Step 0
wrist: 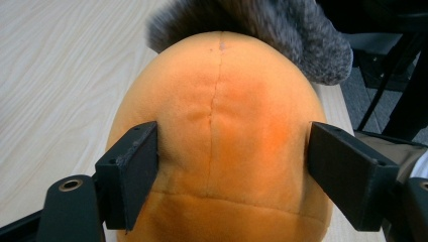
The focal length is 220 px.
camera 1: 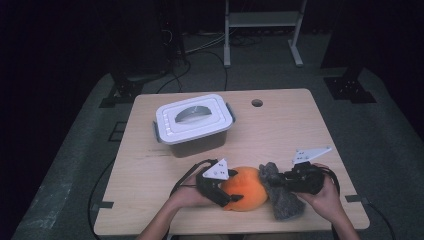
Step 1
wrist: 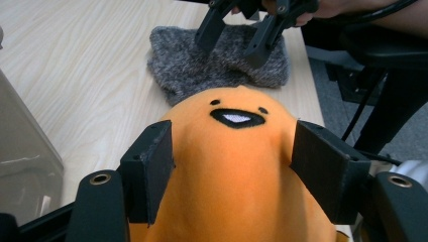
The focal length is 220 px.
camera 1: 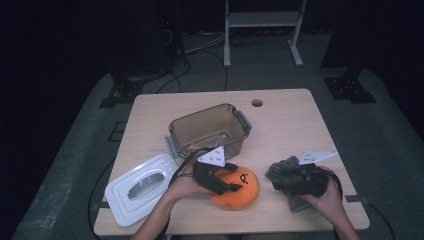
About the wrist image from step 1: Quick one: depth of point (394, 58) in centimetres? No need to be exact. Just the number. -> 28
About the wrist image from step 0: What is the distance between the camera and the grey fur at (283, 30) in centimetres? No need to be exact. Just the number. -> 14
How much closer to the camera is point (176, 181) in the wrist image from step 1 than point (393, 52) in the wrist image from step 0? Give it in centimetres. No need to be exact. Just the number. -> 109
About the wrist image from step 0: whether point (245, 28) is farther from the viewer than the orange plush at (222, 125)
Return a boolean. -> true
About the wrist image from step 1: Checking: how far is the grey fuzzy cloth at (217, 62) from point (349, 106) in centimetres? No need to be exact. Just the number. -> 123
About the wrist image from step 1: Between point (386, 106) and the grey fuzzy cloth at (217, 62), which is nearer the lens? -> grey fuzzy cloth at (217, 62)
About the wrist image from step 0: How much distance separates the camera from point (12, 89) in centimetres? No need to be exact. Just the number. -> 23
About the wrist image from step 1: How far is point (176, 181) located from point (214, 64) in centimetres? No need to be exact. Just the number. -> 19
